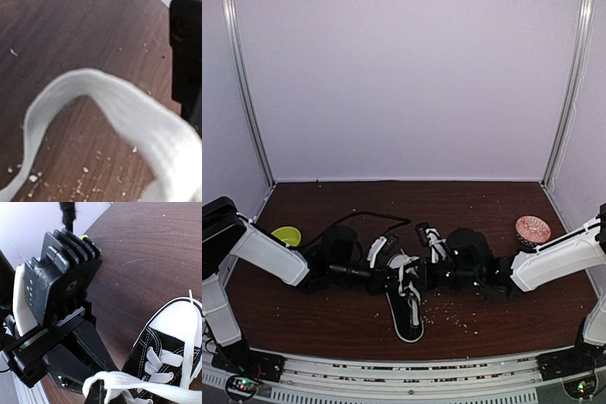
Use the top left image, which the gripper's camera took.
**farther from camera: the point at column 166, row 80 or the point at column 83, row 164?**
Checking the point at column 166, row 80 against the point at column 83, row 164, the farther from the camera turns out to be the point at column 166, row 80.

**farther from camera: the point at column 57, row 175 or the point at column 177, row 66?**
Checking the point at column 57, row 175 against the point at column 177, row 66, the farther from the camera turns out to be the point at column 57, row 175.

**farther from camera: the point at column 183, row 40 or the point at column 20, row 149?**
Checking the point at column 183, row 40 against the point at column 20, row 149, the farther from the camera turns out to be the point at column 20, row 149.

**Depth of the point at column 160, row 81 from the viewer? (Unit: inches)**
From where the picture was taken, the point at column 160, row 81 is about 14.9 inches away.

